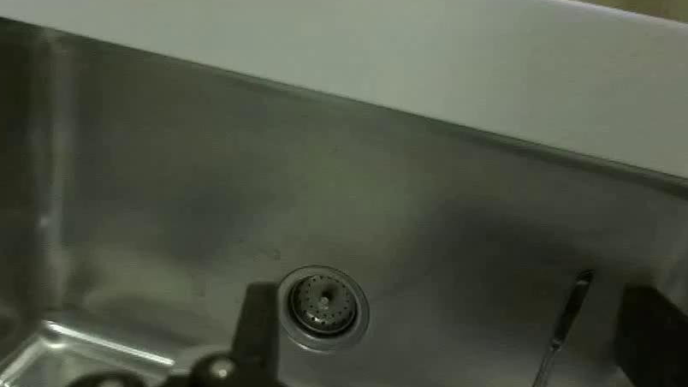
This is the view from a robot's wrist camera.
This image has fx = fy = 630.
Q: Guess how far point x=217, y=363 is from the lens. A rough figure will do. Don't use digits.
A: Eleven centimetres.
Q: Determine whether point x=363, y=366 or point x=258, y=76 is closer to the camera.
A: Point x=258, y=76.
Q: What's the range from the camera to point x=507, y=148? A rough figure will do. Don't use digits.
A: Sixty centimetres.
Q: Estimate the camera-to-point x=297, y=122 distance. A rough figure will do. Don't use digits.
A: Sixty-five centimetres.
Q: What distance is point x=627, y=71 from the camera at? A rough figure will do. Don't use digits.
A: Forty-five centimetres.
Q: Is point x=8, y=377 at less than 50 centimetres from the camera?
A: Nope.
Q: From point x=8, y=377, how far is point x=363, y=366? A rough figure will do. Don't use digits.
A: Forty-four centimetres.
